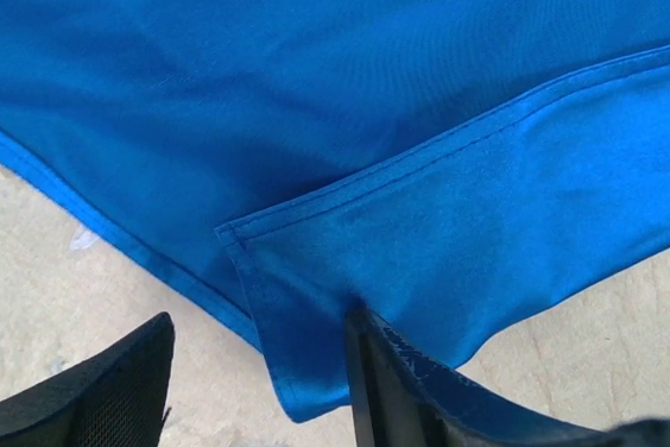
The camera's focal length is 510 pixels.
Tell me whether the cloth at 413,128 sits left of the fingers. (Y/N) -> N
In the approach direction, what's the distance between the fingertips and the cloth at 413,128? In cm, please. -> 4
